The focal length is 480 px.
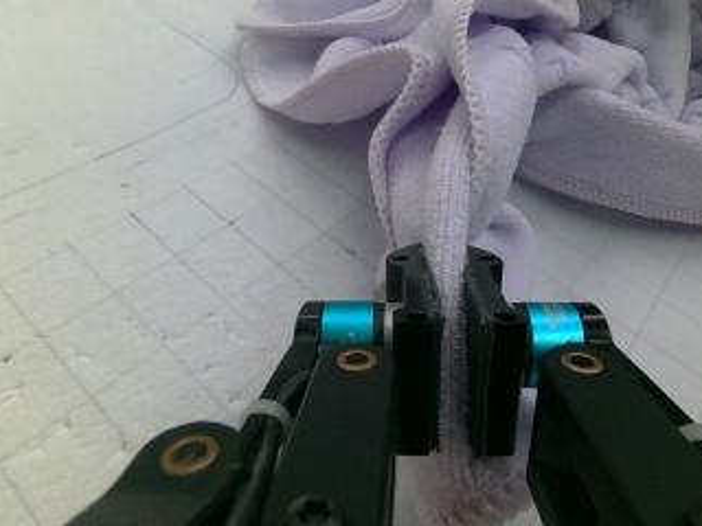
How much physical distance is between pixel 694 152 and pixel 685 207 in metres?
0.021

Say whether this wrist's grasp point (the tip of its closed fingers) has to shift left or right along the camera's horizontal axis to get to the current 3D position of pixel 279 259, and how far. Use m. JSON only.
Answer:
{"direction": "left", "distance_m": 0.041}

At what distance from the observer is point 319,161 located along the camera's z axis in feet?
0.601

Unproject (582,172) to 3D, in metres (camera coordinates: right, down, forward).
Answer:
(0.086, -0.034, 0.170)

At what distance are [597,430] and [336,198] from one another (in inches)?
5.04

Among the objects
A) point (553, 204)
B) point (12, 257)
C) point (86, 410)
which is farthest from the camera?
point (553, 204)

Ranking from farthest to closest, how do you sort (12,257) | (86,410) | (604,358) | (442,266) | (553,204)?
1. (553,204)
2. (12,257)
3. (86,410)
4. (442,266)
5. (604,358)

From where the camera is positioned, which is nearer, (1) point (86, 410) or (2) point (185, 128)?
(1) point (86, 410)

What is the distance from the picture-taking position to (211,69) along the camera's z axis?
0.720 ft

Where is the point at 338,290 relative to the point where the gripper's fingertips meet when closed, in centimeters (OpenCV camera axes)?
(-2.3, 0.1, 3.2)

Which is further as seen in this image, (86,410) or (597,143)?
(597,143)

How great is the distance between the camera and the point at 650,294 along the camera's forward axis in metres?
0.151

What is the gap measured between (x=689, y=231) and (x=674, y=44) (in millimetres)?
84

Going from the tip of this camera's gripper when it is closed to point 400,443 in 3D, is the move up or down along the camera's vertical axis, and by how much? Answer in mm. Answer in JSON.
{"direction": "down", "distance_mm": 24}

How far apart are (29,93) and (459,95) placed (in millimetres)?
170

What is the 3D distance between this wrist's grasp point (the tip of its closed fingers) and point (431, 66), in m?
0.058

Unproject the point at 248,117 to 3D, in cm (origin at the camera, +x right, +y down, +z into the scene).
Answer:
(-4.1, -5.9, 19.7)

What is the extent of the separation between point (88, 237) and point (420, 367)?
11.8 cm

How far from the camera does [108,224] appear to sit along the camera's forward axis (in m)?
0.155

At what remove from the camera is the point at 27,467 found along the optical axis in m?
0.108

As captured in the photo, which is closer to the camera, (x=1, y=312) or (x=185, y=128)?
(x=1, y=312)

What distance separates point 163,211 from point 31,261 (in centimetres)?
3.8

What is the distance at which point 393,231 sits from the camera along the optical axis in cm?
12.1

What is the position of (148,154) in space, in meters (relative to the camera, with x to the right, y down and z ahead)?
(-0.072, -0.039, 0.178)

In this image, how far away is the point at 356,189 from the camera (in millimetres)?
174

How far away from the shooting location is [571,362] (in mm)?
69

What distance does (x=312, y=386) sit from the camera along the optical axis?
6.5 cm
